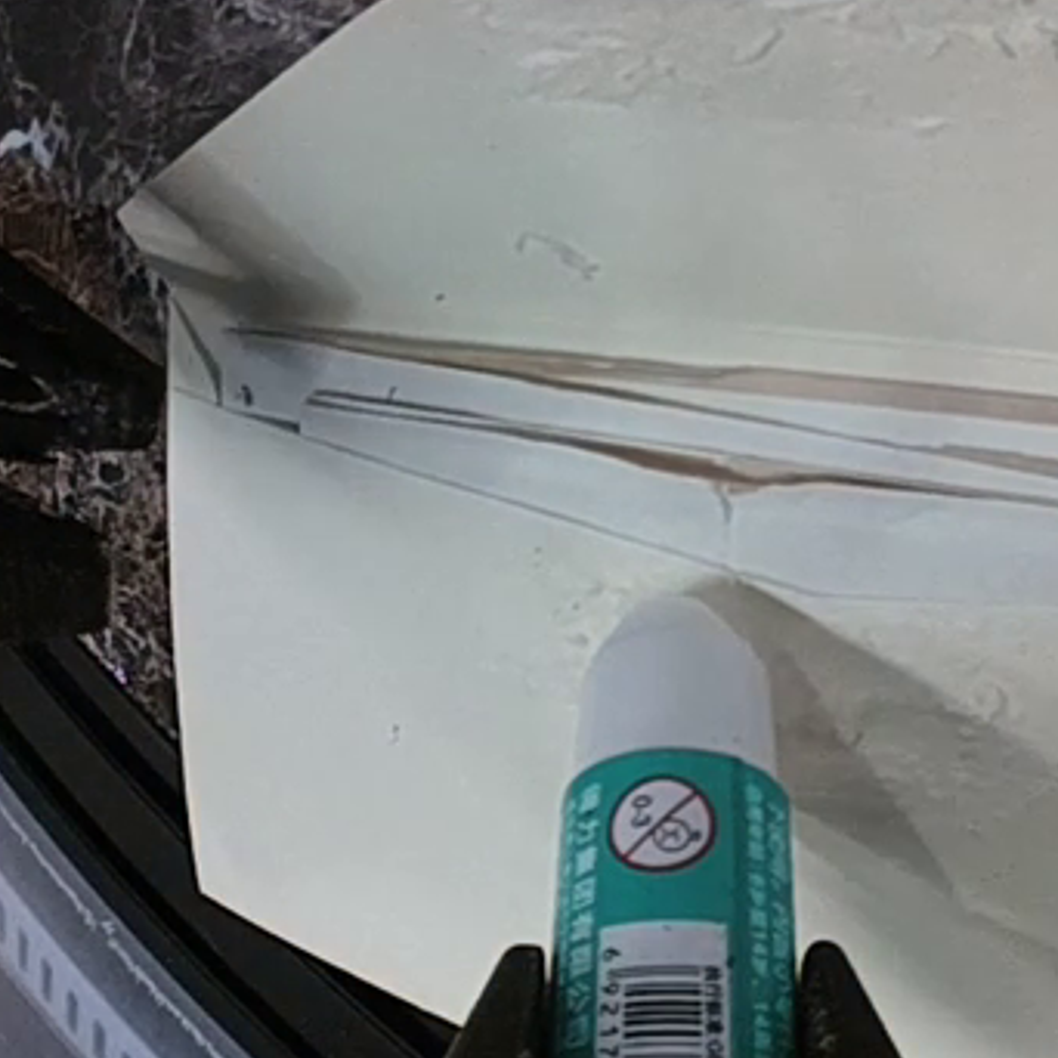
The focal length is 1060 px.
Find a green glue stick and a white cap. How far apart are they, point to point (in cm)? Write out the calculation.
Green glue stick: pixel (672, 945), depth ≈ 8.2 cm
White cap: pixel (672, 682), depth ≈ 10.5 cm
Gap in the image plane ≈ 1.8 cm
Depth gap = 10.5 - 8.2 = 2.3 cm
Total distance = sqrt(gap in the image plane^2 + depth gap^2) = sqrt(1.8^2 + 2.3^2) = 2.9 cm
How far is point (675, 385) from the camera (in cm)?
11.9
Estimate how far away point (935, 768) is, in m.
0.111
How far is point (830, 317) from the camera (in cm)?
10.9
